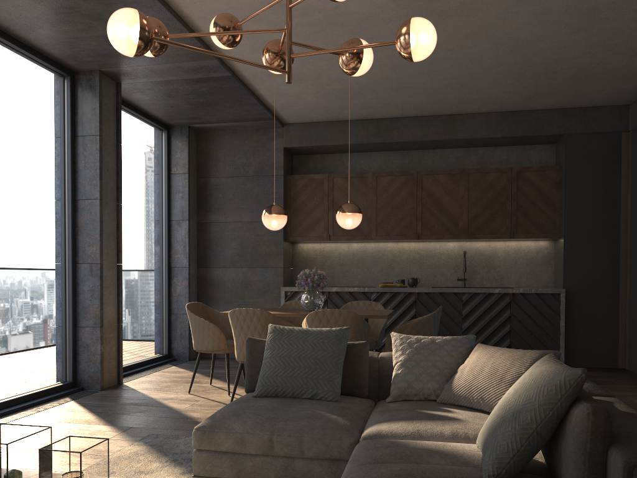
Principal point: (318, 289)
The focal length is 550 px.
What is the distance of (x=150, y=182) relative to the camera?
21.8ft

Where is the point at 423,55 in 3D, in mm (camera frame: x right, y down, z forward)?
(487, -1078, 2535)

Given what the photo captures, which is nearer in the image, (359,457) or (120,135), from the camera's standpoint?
(359,457)

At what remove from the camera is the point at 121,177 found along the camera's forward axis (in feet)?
18.1

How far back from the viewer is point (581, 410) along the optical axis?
1710mm

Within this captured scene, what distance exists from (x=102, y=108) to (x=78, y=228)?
117 centimetres

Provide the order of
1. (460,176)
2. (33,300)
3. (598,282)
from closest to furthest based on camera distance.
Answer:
(33,300) → (598,282) → (460,176)

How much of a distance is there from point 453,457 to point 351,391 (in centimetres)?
124

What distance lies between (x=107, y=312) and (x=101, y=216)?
0.92 m

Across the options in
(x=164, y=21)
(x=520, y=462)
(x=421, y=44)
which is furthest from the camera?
(x=164, y=21)

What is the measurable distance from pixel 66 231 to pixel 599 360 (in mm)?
5903

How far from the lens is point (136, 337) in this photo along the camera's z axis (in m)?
6.37

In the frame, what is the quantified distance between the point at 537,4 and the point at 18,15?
3794mm

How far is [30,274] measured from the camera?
15.4 feet

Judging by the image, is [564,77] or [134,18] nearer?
[134,18]

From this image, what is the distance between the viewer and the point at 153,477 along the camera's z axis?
2.90m

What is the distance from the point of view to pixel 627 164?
6251 millimetres

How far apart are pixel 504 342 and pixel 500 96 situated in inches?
110

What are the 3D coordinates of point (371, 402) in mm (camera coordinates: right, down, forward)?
(322, 683, 3323)

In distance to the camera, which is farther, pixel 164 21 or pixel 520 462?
pixel 164 21

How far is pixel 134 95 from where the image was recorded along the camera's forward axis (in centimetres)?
585

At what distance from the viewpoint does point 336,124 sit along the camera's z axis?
694 centimetres

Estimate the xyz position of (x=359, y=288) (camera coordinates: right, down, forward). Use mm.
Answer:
(505, -11, 6809)
